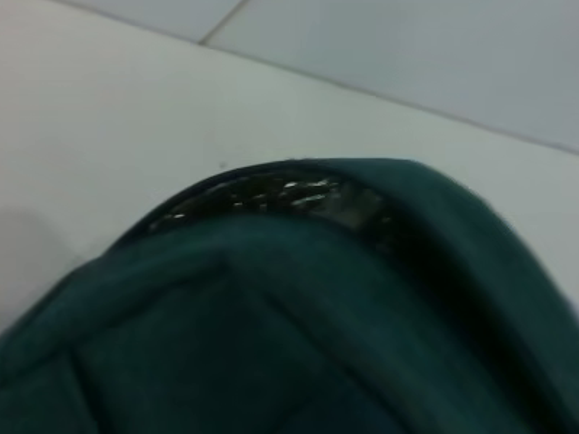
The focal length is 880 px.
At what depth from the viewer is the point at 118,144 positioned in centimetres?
40.0

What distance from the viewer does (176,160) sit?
423 mm

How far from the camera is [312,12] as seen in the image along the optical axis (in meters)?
0.49

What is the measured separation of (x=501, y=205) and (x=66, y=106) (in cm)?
35.4

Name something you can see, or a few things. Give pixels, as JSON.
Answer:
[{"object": "bag", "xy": [298, 401]}]

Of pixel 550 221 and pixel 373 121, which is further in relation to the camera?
pixel 550 221

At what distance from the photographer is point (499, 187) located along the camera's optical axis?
0.65m

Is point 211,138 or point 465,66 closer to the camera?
point 211,138

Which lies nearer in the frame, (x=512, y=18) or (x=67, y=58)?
(x=67, y=58)

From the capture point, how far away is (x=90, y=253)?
1.176ft

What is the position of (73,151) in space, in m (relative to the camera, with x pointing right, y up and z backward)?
(-0.093, 0.028, -0.380)

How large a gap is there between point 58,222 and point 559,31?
1.188 feet

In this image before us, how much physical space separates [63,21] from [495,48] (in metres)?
0.29

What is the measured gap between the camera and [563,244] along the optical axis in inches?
26.68

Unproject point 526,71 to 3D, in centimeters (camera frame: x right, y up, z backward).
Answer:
(16.2, 9.9, -61.1)

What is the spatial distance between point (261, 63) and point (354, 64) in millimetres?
65

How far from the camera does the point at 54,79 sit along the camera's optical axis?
1.290 feet

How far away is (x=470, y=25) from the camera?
53.9 cm
